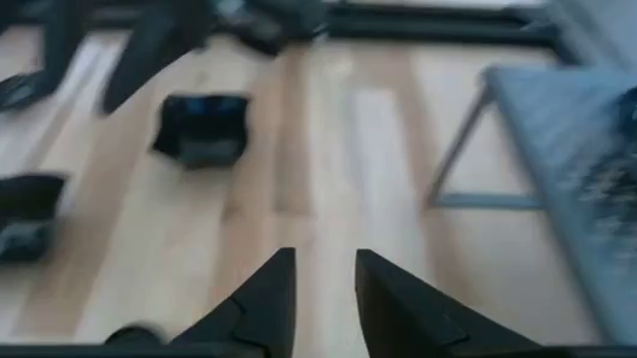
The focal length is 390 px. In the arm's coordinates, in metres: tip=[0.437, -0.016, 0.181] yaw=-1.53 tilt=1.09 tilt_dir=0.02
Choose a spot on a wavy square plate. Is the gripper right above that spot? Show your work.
Wavy square plate: pixel (202, 125)
Spot straight below the gripper: below the image
Error right in the image: about -0.088 m
Error up in the image: about 0.245 m
Image right, in the arm's axes = (cos(yaw), sin(yaw)) = (cos(-1.53), sin(-1.53)) = (0.041, -0.999)
Image up, in the arm's axes = (-sin(yaw), cos(yaw)) = (0.999, 0.041)
Move = error right * image right + error up * image up = -0.088 * (0.041, -0.999) + 0.245 * (0.999, 0.041) = (0.241, 0.098) m
New position = tip + move = (0.437, -0.016) + (0.241, 0.098) = (0.678, 0.082) m
Distance to move = sqrt(0.241^2 + 0.098^2) = 0.260 m
Lined up (within 0.02 m)? 0.260 >= 0.02, so no
